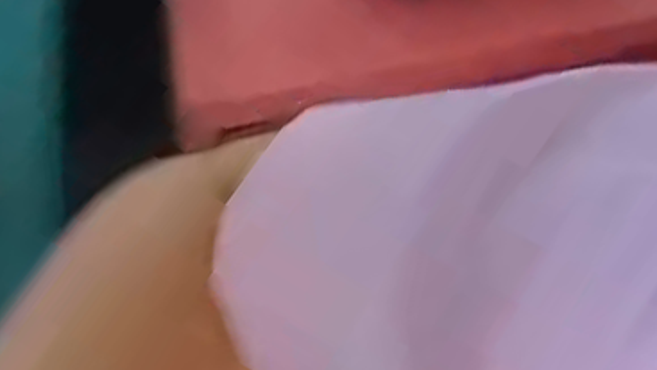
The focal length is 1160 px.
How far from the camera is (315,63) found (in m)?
0.54

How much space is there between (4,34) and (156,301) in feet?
0.87

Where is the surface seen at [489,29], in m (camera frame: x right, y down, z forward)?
(0.077, -0.074, 0.547)

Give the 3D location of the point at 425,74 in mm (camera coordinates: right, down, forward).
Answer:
(46, -52, 544)

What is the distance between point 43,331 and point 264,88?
238mm

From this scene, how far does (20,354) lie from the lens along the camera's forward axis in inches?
12.69

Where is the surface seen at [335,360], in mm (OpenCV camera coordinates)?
(2, 41, 275)

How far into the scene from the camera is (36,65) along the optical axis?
0.54 meters

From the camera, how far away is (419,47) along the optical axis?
54.2 centimetres

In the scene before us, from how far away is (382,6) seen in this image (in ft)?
1.78

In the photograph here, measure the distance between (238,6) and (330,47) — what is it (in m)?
0.05

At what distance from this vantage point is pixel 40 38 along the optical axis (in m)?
0.55

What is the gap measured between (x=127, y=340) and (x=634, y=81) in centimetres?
15.2

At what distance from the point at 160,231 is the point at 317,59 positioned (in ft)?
0.73

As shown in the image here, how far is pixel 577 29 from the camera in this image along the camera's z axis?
0.55 metres

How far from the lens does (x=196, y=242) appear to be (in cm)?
32.5

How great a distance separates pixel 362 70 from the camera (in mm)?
539
